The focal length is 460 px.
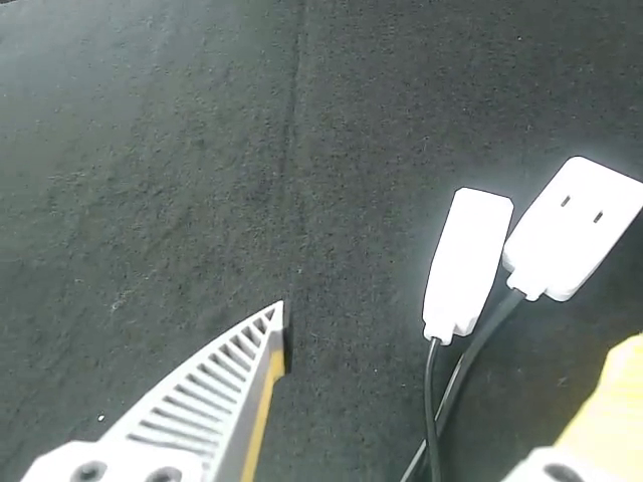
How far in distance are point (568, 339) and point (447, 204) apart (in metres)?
0.073

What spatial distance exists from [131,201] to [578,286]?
0.219 m

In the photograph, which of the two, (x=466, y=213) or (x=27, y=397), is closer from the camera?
(x=466, y=213)

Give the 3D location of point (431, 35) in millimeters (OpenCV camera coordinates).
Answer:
(70, -116, 266)

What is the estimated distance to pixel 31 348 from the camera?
221 millimetres

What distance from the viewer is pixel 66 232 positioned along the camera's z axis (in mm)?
254

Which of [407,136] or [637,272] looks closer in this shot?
[637,272]

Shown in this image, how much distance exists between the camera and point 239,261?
0.219 metres

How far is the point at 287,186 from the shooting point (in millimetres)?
235

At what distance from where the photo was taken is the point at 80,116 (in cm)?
30.4

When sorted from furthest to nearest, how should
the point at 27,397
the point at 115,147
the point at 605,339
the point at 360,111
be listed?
1. the point at 115,147
2. the point at 360,111
3. the point at 27,397
4. the point at 605,339

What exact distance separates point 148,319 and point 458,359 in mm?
138

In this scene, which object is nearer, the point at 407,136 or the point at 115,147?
the point at 407,136

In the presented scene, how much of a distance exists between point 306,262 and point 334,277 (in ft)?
0.051

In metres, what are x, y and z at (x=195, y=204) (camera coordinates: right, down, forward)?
(-0.061, -0.017, 0.244)

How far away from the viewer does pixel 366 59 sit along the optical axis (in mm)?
269

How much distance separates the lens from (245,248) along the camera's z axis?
0.727ft

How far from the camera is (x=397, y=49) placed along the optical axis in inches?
10.54

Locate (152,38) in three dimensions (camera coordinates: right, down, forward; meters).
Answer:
(-0.114, -0.142, 0.331)

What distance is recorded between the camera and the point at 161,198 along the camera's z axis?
0.825 feet

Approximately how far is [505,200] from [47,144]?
0.908 feet

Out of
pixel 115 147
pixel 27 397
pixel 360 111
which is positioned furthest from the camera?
pixel 115 147

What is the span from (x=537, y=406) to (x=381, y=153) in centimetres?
13.2
